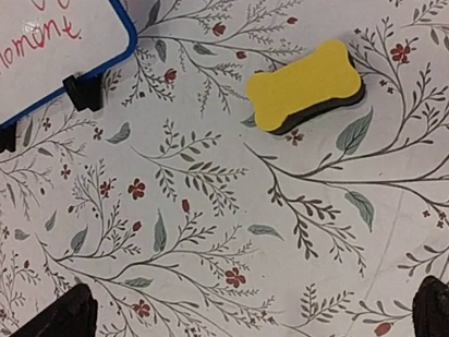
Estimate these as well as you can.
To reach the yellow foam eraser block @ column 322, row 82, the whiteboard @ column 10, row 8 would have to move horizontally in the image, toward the right.
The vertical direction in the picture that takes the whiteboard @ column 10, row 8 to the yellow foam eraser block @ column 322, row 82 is down.
